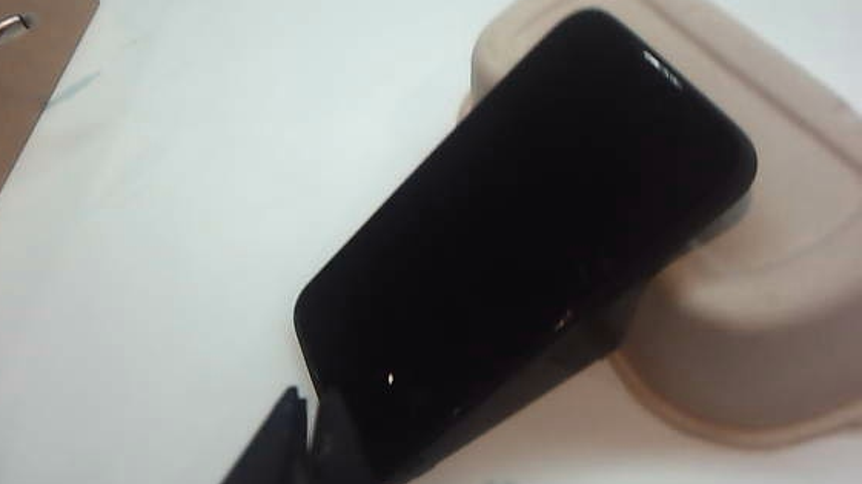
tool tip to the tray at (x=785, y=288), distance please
Roughly 14.1 centimeters
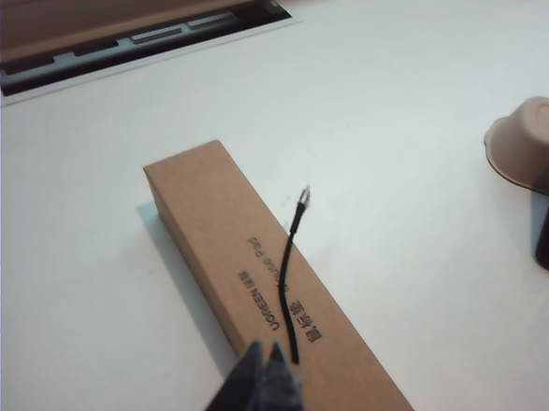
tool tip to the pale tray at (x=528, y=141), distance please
Roughly 43.3 centimeters
